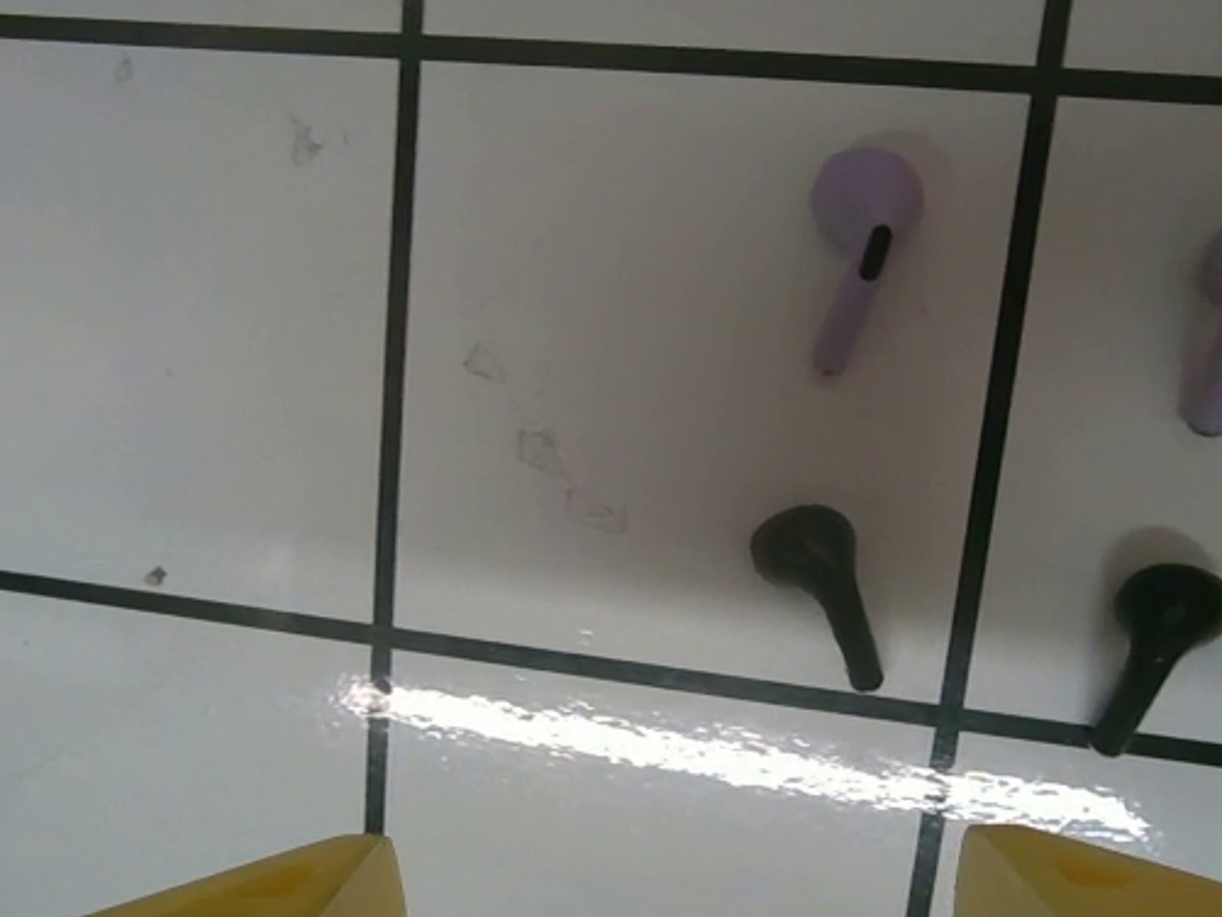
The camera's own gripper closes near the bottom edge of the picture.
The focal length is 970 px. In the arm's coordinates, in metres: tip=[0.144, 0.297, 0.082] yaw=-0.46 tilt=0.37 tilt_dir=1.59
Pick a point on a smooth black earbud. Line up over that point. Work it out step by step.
Smooth black earbud: at (806, 549)
Going straight down, the gripper lands at: (748, 670)
Offset right in the image ≈ 0.010 m
Offset up in the image ≈ 0.022 m
Image right, in the arm's axes = (cos(yaw), sin(yaw)) = (cos(-0.46), sin(-0.46)) = (0.896, -0.444)
Image up, in the arm's axes = (-sin(yaw), cos(yaw)) = (0.444, 0.896)
Move = offset right × image right + offset up × image up = 0.010 × (0.896, -0.444) + 0.022 × (0.444, 0.896) = (0.019, 0.015) m
Target = tip + move = (0.144, 0.297) + (0.019, 0.015) = (0.163, 0.312) m
Distance to move = √(0.019² + 0.015²) = 0.024 m
Lined up before the move (within 0.02 m)? 0.024 ≥ 0.02, so no
